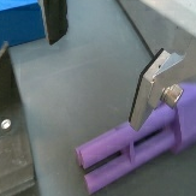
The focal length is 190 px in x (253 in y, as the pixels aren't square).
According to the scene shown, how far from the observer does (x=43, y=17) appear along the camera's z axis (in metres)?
0.144

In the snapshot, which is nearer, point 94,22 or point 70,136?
point 70,136

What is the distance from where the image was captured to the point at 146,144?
8.49 inches

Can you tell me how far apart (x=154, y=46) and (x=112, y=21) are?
0.090m

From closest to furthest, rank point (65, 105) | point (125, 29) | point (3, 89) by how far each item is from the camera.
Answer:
point (3, 89), point (65, 105), point (125, 29)

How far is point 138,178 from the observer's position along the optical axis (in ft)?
0.700

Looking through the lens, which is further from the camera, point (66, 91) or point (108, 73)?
point (108, 73)

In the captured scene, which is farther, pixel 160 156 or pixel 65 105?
pixel 65 105

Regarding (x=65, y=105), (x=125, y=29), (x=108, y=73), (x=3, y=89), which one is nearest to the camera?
(x=3, y=89)

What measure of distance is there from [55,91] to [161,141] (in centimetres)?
14.5

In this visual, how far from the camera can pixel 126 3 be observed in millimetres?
364

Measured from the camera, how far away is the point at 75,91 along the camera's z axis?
26.4 centimetres

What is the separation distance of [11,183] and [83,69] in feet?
0.523

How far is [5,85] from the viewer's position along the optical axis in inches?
8.40

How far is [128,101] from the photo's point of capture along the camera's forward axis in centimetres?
26.6

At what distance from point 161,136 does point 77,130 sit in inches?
3.94

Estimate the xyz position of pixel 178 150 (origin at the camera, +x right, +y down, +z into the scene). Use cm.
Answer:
(9.4, 4.7, 22.4)

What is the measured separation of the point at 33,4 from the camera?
27.2cm

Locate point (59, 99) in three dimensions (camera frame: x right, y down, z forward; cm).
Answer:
(-5.3, 0.1, 25.5)

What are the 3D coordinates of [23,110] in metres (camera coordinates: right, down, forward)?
(-0.098, 0.012, 0.241)

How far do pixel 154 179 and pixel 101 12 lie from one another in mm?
249

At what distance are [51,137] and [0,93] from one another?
7.2 centimetres

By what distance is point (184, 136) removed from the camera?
0.212m
